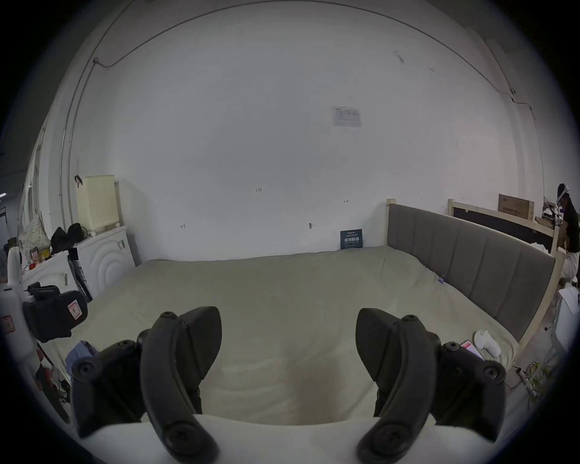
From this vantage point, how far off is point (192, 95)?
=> The camera is 92.0 centimetres from point (192, 95).
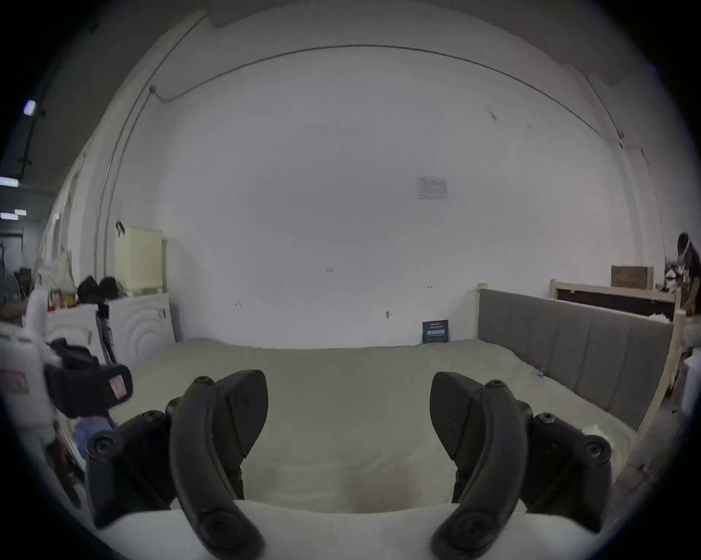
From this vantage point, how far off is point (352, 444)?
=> The camera is 42.9 centimetres from point (352, 444).
